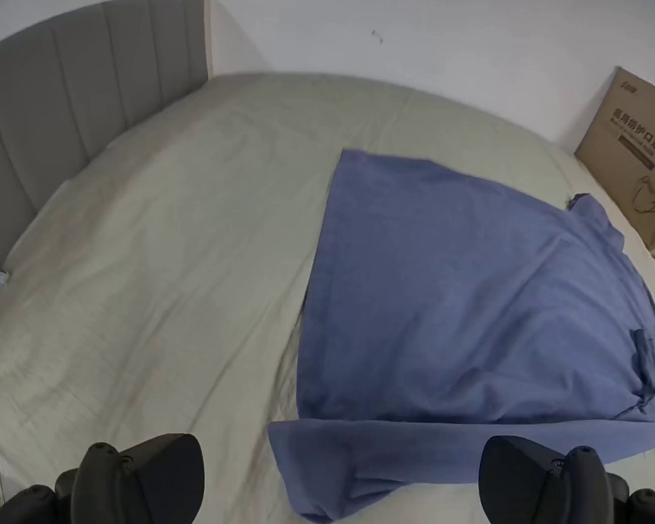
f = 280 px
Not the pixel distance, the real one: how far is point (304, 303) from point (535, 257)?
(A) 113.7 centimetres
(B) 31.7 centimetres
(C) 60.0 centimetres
B
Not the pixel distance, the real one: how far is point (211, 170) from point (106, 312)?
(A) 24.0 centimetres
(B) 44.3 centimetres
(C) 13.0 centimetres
A
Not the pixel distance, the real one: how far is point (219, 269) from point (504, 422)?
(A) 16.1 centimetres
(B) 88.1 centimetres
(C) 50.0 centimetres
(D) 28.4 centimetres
D
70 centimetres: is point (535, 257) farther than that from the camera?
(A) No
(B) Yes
A
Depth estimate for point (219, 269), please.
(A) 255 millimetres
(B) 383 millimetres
A
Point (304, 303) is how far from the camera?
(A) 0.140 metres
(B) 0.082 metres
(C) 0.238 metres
C
